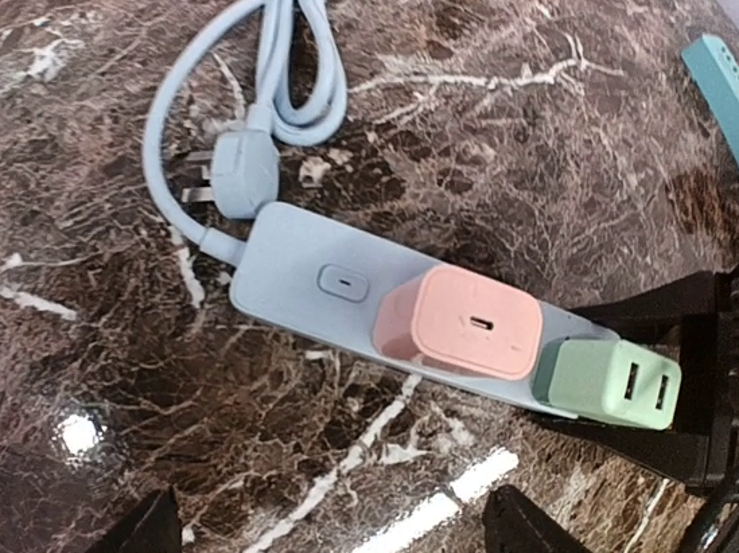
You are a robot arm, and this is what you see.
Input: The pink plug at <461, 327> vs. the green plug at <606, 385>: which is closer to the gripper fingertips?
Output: The pink plug
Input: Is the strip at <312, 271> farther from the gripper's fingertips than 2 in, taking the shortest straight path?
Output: Yes
